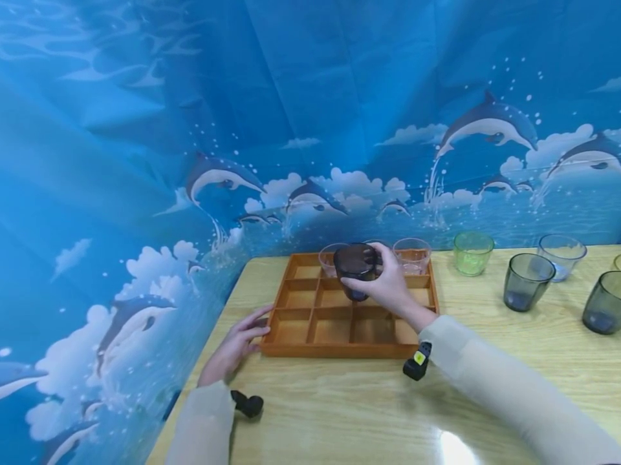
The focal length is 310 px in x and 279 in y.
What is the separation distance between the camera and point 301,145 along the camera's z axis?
646 mm

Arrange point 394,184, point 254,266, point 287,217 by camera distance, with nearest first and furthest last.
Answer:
point 394,184 → point 287,217 → point 254,266

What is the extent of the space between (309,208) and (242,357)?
1.228ft

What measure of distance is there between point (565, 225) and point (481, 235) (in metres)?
0.199

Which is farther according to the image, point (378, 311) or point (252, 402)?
point (378, 311)

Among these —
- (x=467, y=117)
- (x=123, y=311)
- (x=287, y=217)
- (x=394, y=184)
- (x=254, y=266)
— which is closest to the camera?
(x=123, y=311)

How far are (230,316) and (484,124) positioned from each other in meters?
0.699

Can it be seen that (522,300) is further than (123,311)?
Yes

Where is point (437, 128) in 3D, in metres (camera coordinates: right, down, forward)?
(0.239, -0.218, 0.551)

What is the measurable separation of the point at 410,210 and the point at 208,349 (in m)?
0.548

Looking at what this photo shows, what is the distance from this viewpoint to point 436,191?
2.086ft

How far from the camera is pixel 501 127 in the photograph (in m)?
0.542

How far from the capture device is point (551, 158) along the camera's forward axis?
1.853ft

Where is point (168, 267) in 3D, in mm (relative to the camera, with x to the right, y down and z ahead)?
(-261, 73, 613)

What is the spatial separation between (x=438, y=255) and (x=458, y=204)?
0.513 ft

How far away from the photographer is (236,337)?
592mm

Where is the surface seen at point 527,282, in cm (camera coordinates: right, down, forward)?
(38.8, 9.9, 50.4)

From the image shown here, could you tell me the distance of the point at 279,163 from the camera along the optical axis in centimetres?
68.8

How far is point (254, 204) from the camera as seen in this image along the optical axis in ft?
2.490

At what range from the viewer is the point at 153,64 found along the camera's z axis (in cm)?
52.7

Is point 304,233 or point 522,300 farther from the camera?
point 304,233

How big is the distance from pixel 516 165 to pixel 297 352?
1.994 ft

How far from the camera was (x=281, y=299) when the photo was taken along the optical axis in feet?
2.395
